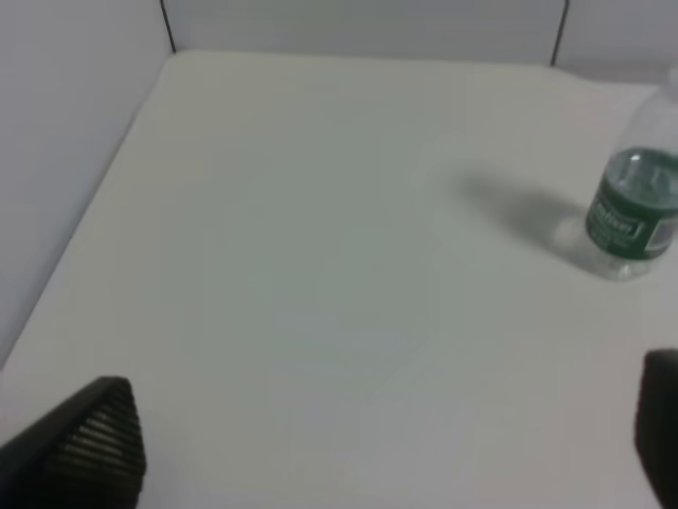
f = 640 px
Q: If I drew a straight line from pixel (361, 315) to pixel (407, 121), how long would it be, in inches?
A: 9.6
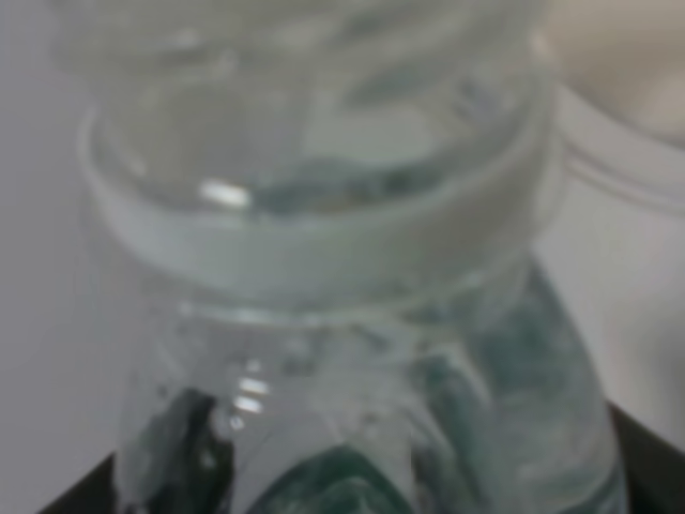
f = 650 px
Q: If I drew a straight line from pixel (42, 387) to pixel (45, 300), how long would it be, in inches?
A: 1.4
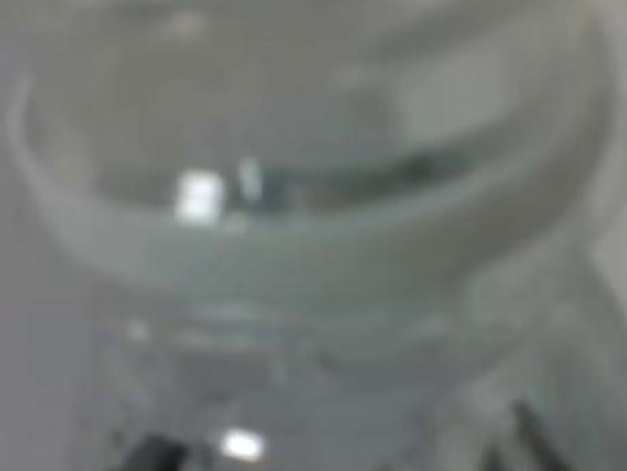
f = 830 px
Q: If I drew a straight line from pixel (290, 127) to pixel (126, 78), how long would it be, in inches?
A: 2.2
